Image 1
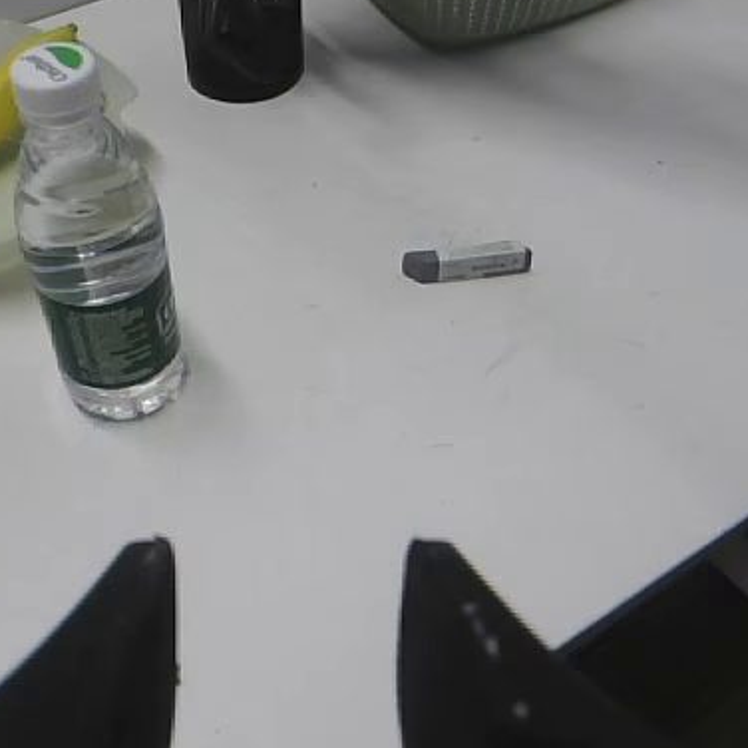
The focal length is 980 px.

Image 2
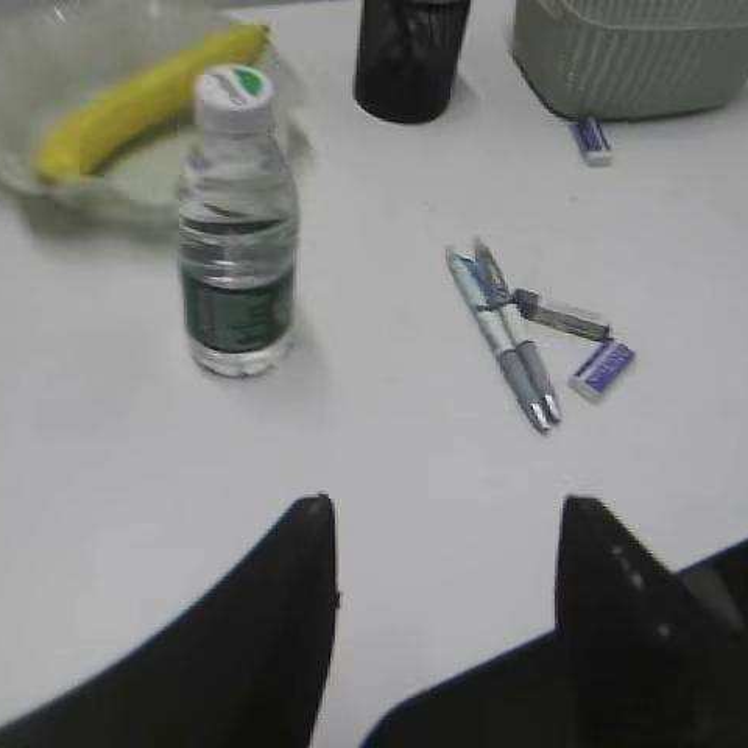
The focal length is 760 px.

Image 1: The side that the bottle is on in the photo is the left.
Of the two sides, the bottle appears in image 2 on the left.
